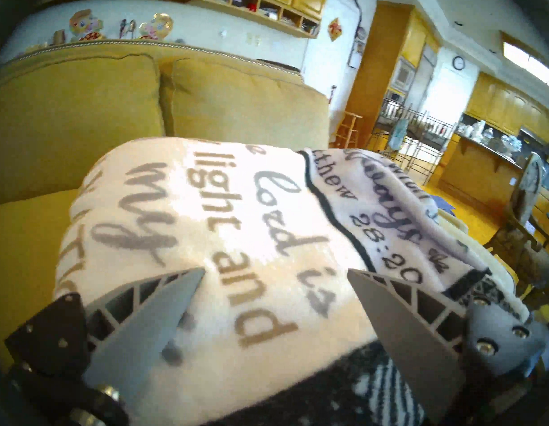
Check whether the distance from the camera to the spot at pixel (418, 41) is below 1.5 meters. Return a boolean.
False
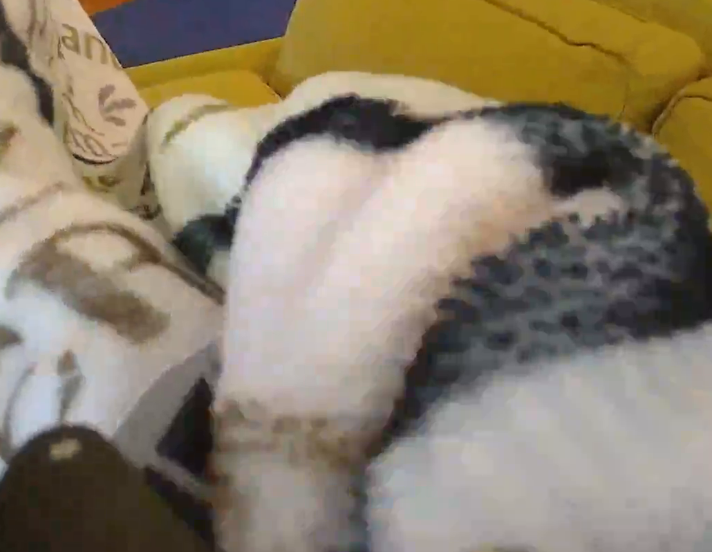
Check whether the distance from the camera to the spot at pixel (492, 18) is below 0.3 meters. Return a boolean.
False
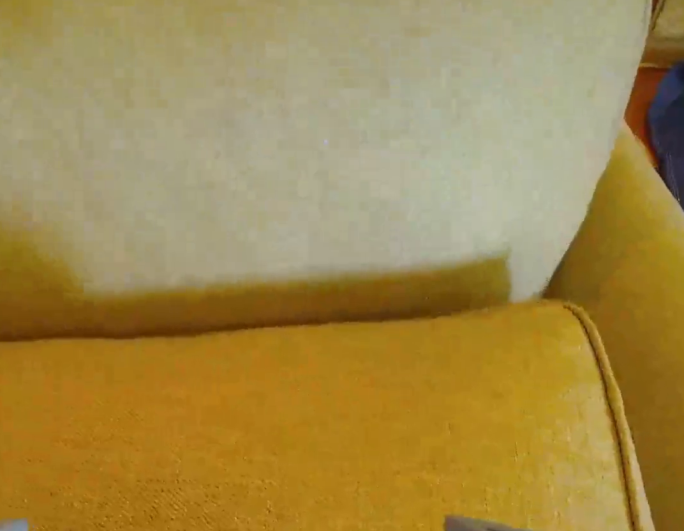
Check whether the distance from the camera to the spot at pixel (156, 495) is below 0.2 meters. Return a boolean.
False
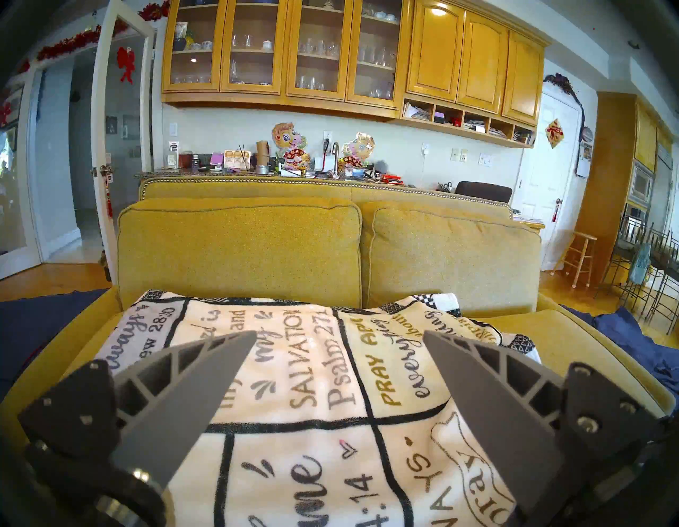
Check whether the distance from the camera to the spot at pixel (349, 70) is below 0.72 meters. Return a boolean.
False
